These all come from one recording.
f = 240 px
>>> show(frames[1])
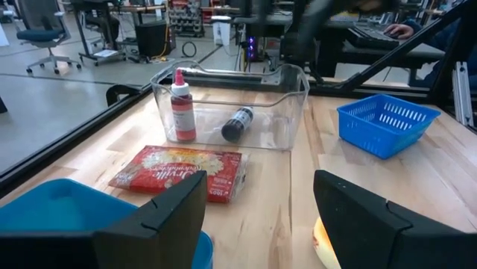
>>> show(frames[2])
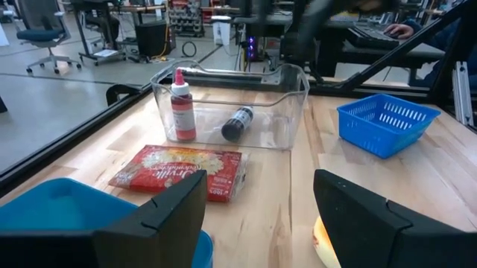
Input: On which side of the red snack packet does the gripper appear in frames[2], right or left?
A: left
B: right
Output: B
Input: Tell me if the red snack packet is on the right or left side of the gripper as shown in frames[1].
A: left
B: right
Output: A
